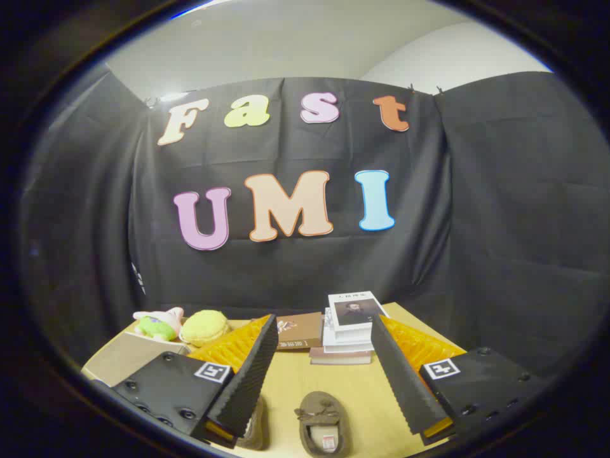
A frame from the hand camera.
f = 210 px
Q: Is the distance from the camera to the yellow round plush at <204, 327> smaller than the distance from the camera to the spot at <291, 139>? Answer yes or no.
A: Yes
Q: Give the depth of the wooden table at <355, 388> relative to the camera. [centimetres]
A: It's about 32.7 centimetres away.
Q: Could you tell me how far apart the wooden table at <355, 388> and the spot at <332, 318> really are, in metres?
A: Roughly 0.280 metres in a straight line.
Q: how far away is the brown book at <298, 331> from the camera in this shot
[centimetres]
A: Around 54.2 centimetres.
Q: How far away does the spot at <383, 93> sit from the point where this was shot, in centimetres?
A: I'd estimate 90.5 centimetres.
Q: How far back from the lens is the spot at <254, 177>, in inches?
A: About 36.1 inches.
